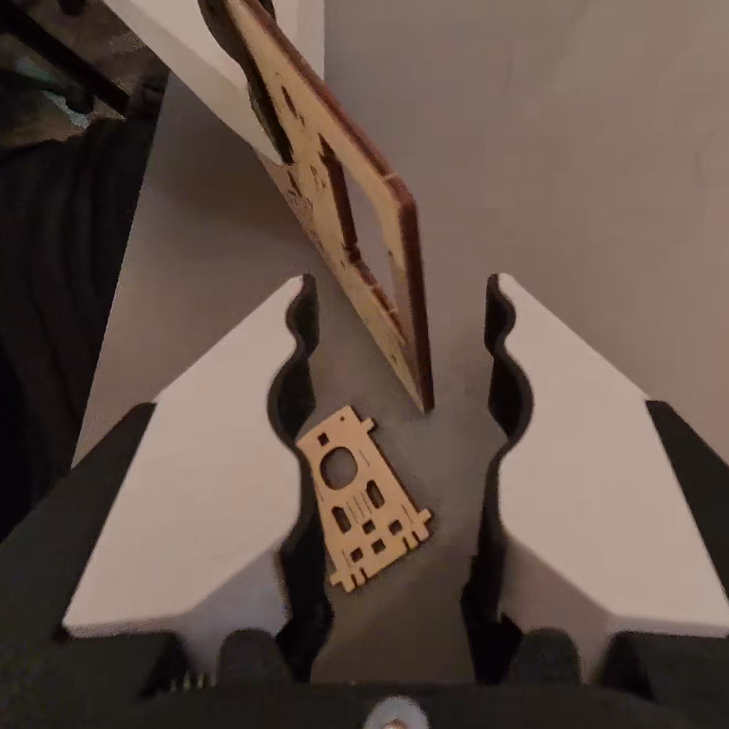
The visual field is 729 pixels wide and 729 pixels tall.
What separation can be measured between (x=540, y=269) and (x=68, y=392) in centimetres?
21.1

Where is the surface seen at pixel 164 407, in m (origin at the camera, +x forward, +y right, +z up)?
(0.093, -0.031, -0.006)

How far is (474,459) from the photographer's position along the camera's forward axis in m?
0.167

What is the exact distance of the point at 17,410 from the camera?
0.269 m

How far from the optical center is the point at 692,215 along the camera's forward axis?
153 mm

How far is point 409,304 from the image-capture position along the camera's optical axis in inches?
4.70

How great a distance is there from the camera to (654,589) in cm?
6.5

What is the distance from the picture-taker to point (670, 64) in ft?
0.541

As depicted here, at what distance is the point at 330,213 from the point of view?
0.149 m

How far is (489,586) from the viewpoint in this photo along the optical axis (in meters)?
0.156

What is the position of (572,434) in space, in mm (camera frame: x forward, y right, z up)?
(85, 32, -10)

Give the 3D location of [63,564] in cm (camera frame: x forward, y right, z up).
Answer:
(7.1, -3.5, -2.3)

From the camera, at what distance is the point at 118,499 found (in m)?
0.079
